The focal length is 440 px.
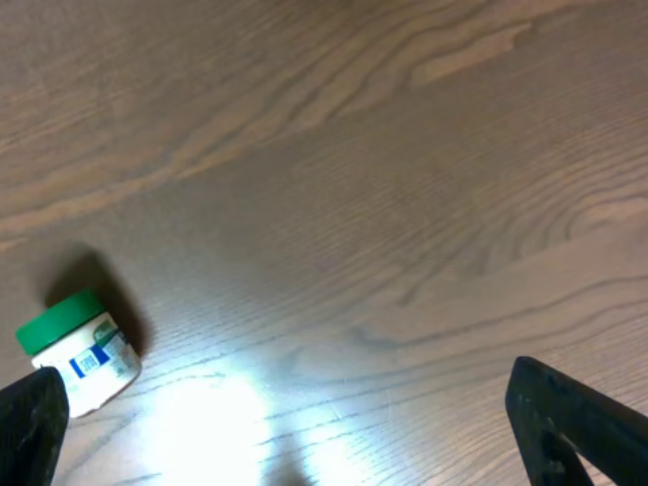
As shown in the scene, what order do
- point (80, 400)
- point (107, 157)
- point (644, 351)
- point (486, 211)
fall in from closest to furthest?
1. point (80, 400)
2. point (107, 157)
3. point (486, 211)
4. point (644, 351)

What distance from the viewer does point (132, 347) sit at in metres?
0.378

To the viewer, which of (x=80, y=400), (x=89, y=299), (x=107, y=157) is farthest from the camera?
(x=107, y=157)

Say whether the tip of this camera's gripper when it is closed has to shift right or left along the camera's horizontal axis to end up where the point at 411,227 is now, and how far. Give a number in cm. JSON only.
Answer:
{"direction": "right", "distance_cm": 8.8}

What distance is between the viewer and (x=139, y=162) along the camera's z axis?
14.49 inches

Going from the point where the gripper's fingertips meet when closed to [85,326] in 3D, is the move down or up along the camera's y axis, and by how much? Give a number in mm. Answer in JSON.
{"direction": "down", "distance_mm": 29}

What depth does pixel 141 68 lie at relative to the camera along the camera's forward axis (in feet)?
1.190

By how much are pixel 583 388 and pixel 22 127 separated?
42.7cm

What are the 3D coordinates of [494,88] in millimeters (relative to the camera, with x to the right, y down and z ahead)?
(152, -139, 409)

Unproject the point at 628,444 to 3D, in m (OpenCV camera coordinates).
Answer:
(0.044, 0.029, 0.068)

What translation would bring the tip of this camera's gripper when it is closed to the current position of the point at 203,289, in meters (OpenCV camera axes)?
(-0.098, 0.007, 0.289)

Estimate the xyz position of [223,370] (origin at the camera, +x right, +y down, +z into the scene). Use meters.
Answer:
(-0.092, 0.116, 0.391)

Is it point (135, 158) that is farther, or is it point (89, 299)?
point (135, 158)

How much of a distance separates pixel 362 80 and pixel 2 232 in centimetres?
34.5

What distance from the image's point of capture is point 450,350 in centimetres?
42.0

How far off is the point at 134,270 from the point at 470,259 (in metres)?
0.304

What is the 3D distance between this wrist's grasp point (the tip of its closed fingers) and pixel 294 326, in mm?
306

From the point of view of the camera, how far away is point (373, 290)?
0.405 metres

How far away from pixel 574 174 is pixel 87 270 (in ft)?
1.479

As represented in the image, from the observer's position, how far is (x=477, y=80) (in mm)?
406

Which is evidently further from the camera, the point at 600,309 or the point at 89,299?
the point at 600,309

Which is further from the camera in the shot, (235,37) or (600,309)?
(600,309)

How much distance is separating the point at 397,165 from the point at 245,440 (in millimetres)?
288

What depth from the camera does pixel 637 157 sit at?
1.423 ft

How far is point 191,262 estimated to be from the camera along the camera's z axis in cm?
38.0

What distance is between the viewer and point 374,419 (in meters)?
0.415

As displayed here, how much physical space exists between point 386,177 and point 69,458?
1.266 feet
